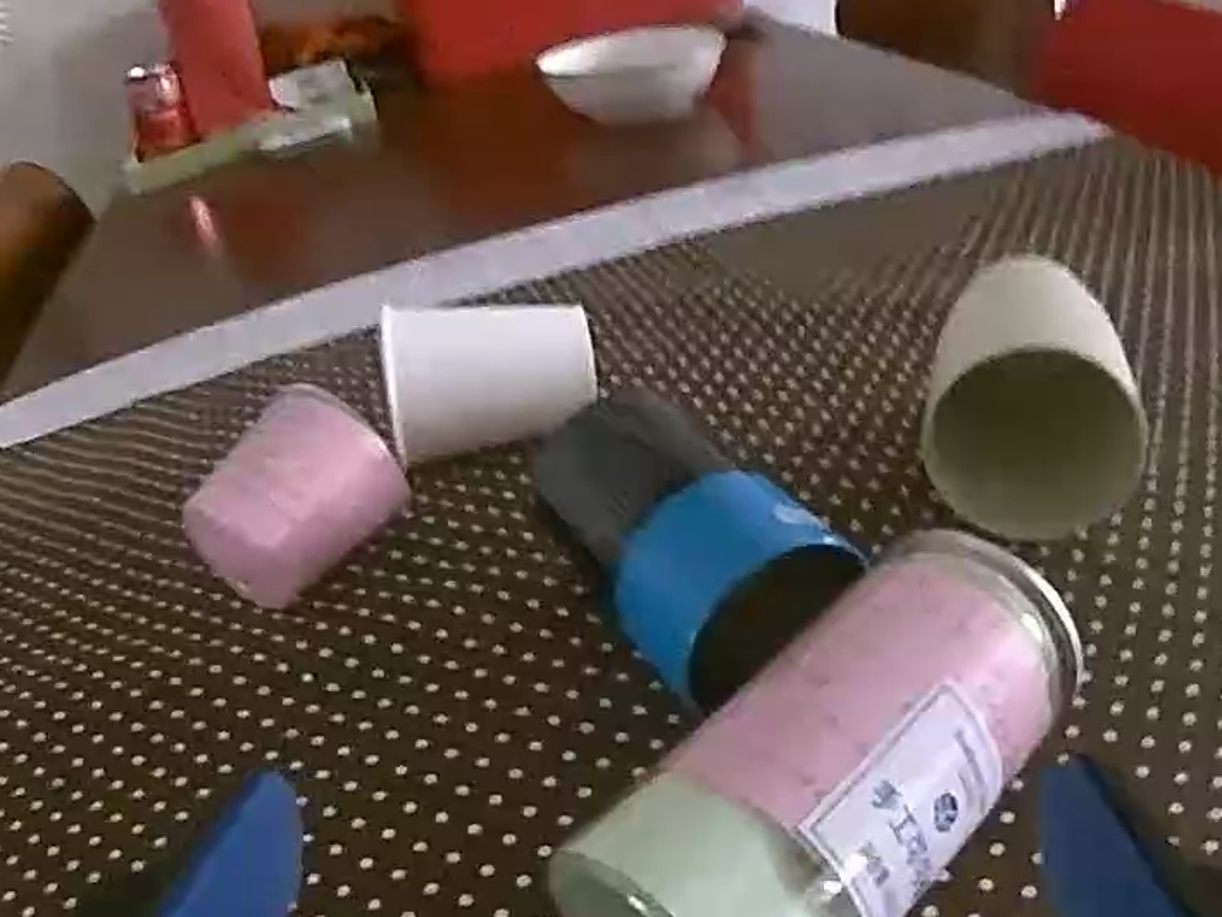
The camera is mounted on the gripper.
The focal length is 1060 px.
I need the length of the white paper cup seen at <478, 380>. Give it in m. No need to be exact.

approximately 0.09 metres

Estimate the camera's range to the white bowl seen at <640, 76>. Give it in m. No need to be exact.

approximately 0.87 metres

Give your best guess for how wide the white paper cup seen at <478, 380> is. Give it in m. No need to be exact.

approximately 0.06 metres

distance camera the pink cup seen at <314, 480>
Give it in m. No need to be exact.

approximately 0.39 metres

